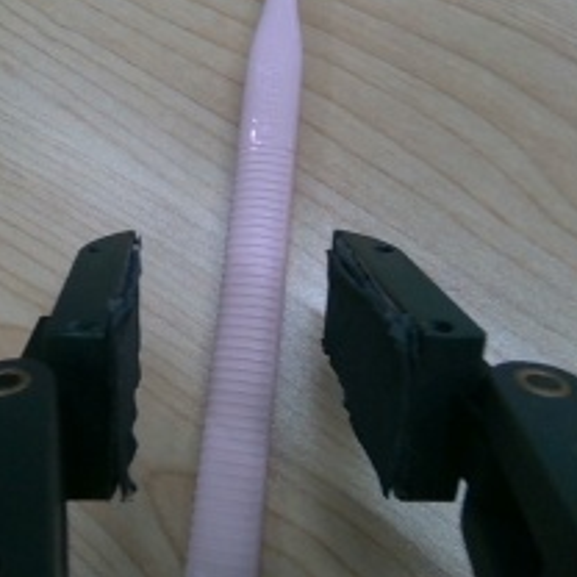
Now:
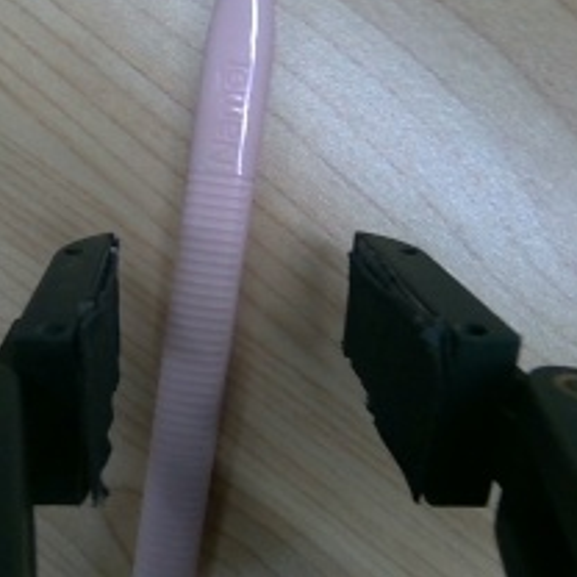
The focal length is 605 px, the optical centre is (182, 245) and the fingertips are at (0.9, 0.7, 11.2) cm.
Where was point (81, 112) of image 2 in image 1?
[144, 130]
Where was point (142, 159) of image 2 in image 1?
[195, 162]
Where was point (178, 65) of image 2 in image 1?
[225, 93]
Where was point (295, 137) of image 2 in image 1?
[326, 138]
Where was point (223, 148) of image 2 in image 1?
[266, 129]
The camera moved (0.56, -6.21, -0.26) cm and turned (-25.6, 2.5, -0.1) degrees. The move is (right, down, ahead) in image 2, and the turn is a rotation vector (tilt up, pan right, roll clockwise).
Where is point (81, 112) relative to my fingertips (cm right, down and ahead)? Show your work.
Match in image 1: (144, 130)
Lens distortion: small
With the camera's turn undone = (144, 130) rotated by (25.6, -2.5, 0.1) degrees = (106, -202)
Disparity in y = -202 - 112 = -314 px
Pixels from centre = -202 - 245 = -447 px
Depth = (focal length * move down - pixels from centre * move ahead) / disparity = (605 * (-6.21) - (-447) * (-0.26)) / (-314) = (-3757.05 - 116.22) / (-314) = -3873.27 / (-314) = 12.3 cm
Right of the camera = (x - centre x) * depth / focal length = (81 - 182) * 12.3 / 605 = -2.1 cm
Down from the camera = (y - centre y) * depth / focal length = (112 - 245) * 12.3 / 605 = -2.7 cm
From the fingertips = (right, down, depth) - fingertips = (-2.1, -2.7, 12.3) - (0.9, 0.7, 11.2) = (-3.0, -3.4, 1.1) cm
Would closing now pinch that exact spot? no
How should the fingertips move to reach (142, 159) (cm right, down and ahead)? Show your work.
Match in image 1: (195, 162)
Lens distortion: small
With the camera's turn undone = (195, 162) rotated by (25.6, -2.5, 0.1) degrees = (169, -154)
Disparity in y = -154 - 159 = -313 px
Pixels from centre = -154 - 245 = -399 px
Depth = (focal length * move down - pixels from centre * move ahead) / disparity = (605 * (-6.21) - (-399) * (-0.26)) / (-313) = (-3757.05 - 103.74) / (-313) = -3860.79 / (-313) = 12.3 cm
Right of the camera = (x - centre x) * depth / focal length = (142 - 182) * 12.3 / 605 = -0.8 cm
Down from the camera = (y - centre y) * depth / focal length = (159 - 245) * 12.3 / 605 = -1.7 cm
From the fingertips = (right, down, depth) - fingertips = (-0.8, -1.7, 12.3) - (0.9, 0.7, 11.2) = (-1.7, -2.4, 1.1) cm
Would closing now pinch that exact spot? no
